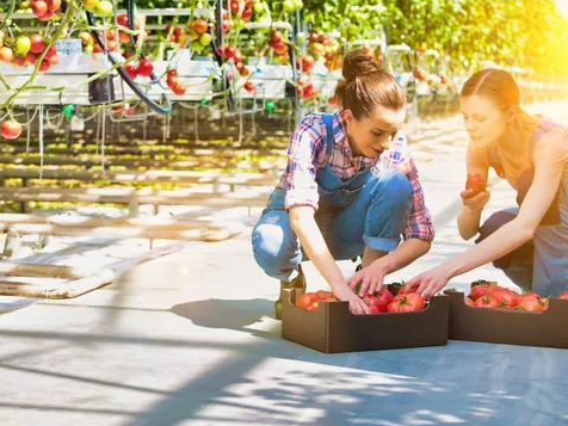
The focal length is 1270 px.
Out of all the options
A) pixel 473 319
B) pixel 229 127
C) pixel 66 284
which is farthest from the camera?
pixel 229 127

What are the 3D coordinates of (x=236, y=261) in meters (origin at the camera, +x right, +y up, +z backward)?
(-0.23, -0.24, -6.12)

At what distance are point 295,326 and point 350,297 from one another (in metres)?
0.28

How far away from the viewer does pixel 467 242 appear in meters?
6.97

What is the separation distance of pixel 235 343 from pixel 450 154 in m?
10.4

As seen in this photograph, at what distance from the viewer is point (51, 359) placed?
13.0 feet

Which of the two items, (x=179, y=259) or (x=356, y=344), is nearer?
(x=356, y=344)

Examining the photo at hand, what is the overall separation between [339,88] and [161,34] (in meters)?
6.17

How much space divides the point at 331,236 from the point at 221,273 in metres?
1.23

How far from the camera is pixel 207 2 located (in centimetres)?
700

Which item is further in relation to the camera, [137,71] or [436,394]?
[137,71]

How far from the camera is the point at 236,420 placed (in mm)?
3285

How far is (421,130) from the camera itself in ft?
64.4

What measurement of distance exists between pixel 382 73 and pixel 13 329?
1552 mm

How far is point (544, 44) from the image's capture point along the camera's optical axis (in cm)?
4099

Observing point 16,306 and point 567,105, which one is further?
point 567,105

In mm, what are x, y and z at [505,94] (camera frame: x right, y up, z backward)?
(767, 409, -4380)

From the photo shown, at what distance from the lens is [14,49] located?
515 cm

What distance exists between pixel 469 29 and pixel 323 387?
16.1 meters

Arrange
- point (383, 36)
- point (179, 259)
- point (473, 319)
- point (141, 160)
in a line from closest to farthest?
point (473, 319) < point (179, 259) < point (141, 160) < point (383, 36)

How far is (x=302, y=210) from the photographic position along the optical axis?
13.7 ft

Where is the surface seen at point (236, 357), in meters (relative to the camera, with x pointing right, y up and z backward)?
(-0.15, -0.46, -4.04)

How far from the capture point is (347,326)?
4068mm
